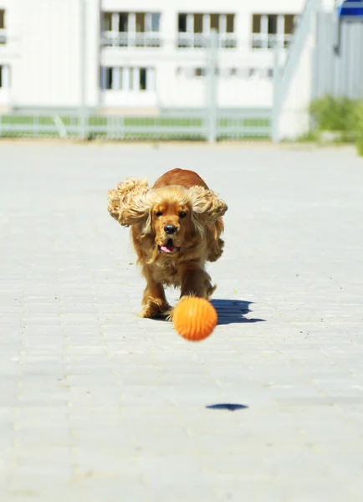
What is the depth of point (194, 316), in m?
6.094
